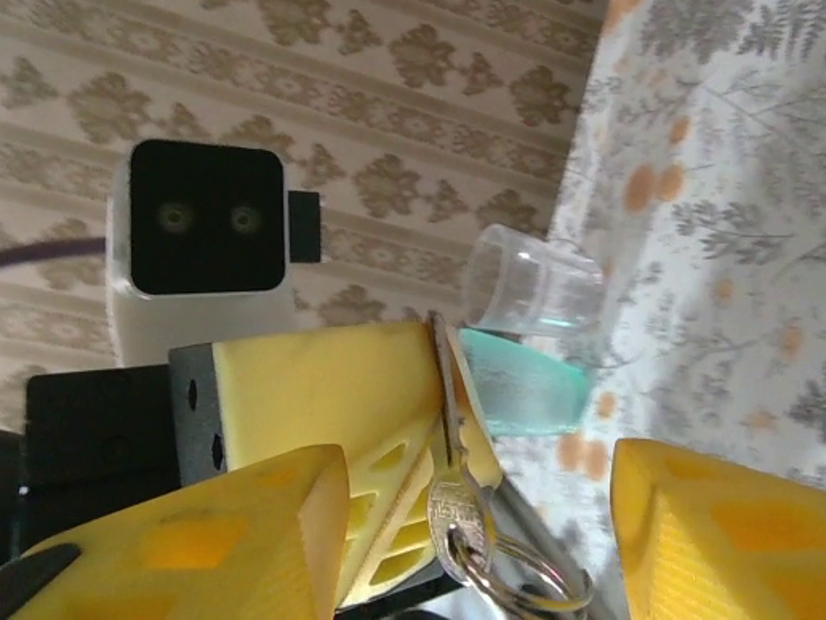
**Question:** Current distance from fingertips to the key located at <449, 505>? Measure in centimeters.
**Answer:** 1.7 cm.

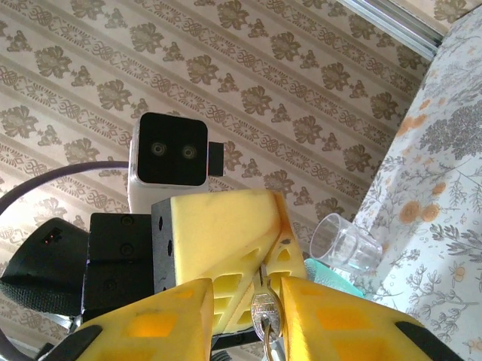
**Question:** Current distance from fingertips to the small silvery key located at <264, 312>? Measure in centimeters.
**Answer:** 0.9 cm.

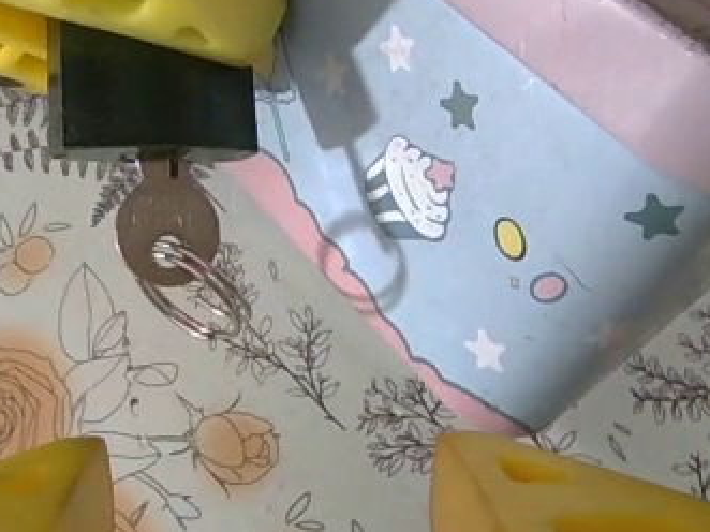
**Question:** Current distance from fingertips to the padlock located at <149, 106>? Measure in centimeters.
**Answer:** 5.6 cm.

